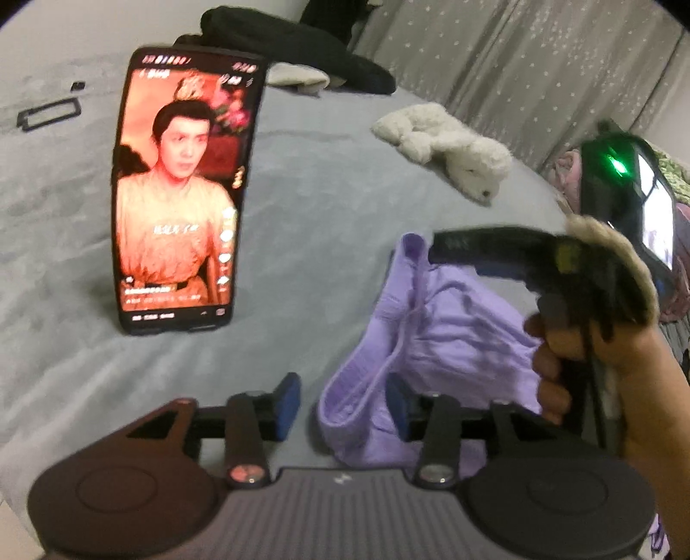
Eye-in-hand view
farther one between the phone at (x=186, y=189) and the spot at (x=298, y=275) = spot at (x=298, y=275)
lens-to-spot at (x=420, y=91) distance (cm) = 198
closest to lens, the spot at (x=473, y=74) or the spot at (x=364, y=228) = spot at (x=364, y=228)
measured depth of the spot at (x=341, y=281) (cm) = 26
